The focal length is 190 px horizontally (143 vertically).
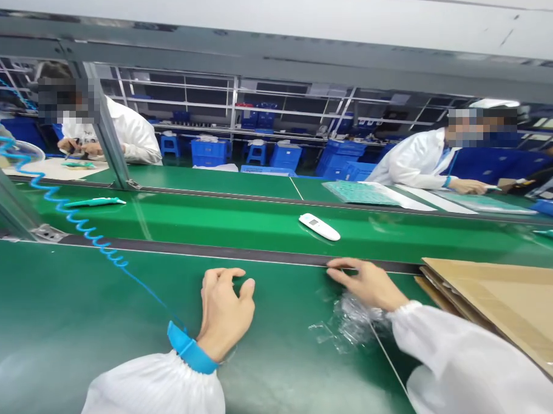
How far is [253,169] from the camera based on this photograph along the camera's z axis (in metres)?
2.15

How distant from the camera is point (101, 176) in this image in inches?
26.51

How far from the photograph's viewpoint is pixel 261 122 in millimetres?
5490

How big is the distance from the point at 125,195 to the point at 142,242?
411 mm

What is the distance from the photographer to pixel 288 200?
86.5 centimetres

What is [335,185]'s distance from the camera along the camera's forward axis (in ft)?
3.13

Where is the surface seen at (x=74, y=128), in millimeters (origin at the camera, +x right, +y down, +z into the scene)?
(-970, -509, 759)

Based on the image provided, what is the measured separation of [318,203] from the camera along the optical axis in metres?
0.88

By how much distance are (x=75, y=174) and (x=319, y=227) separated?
0.98 meters

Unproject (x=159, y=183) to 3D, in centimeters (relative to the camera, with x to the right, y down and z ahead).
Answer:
(-74.4, -20.1, 109.5)

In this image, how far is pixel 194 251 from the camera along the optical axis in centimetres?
39.4

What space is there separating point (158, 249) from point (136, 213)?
18.53 inches

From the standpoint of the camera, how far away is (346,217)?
4.898 feet

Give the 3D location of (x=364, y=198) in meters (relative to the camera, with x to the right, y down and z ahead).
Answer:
(0.344, -0.044, 0.836)

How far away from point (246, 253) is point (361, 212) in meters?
1.28

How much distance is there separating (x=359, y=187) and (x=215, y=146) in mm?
2559

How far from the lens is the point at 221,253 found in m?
0.41
